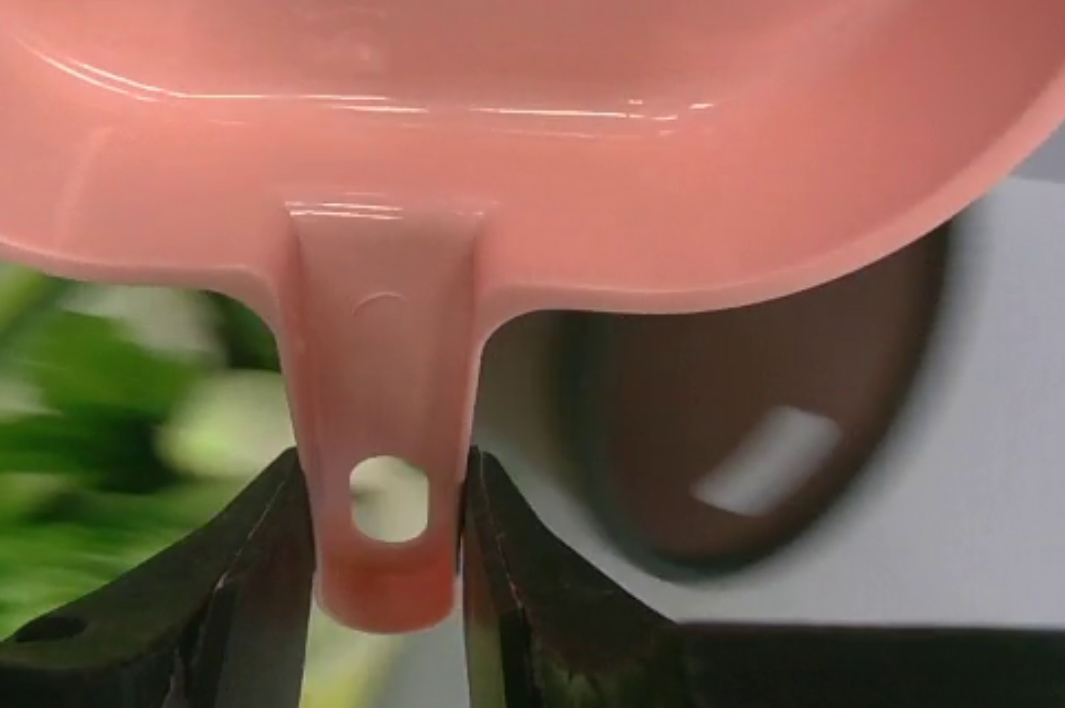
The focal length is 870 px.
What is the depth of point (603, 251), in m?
0.107
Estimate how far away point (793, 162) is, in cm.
10.6
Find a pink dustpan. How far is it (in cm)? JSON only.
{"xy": [399, 94], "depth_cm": 12.3}
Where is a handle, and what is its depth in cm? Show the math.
Pixel: (381, 352)
Edges: (296, 413), (470, 424)
Apparent span = sqrt((470 - 296)^2 + (424 - 413)^2) = 174 px
Physical span ≈ 2.5 cm
Distance = focal length * physical span / apparent span = 870 * 2.5 / 174 = 12.5 cm
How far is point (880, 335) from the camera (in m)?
0.347
